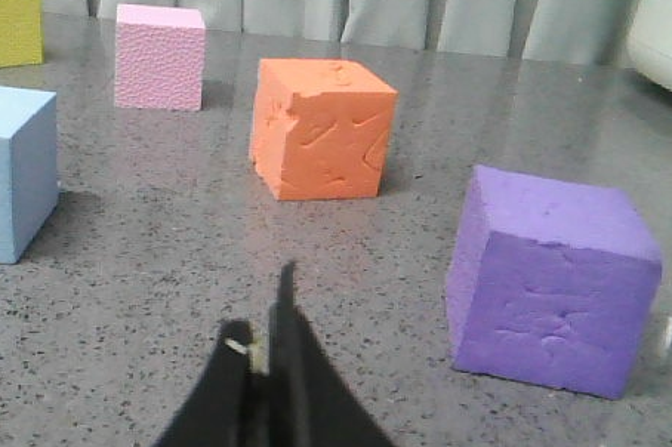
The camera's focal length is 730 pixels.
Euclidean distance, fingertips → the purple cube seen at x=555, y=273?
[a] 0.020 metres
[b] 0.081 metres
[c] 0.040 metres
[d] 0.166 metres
[d] 0.166 metres
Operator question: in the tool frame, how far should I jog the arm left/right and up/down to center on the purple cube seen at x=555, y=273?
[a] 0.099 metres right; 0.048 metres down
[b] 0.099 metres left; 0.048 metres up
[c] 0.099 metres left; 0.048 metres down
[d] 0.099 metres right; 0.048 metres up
[a] 0.099 metres right; 0.048 metres down
